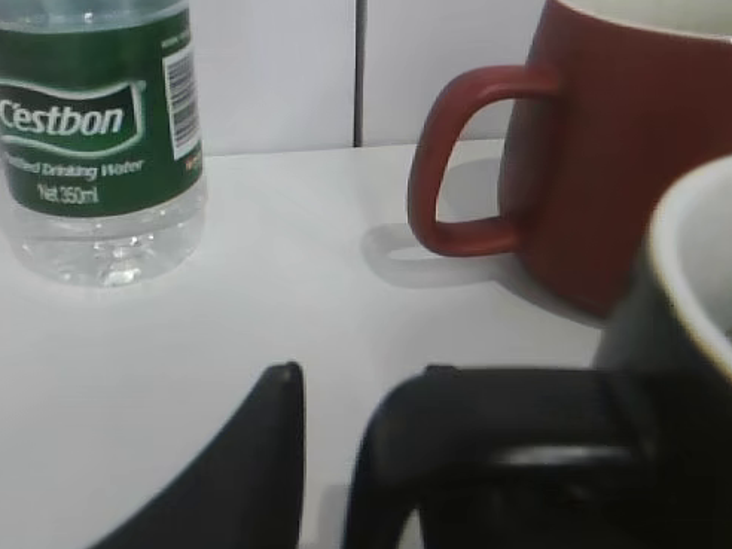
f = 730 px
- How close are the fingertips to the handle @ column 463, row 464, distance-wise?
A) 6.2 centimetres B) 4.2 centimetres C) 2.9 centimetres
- B
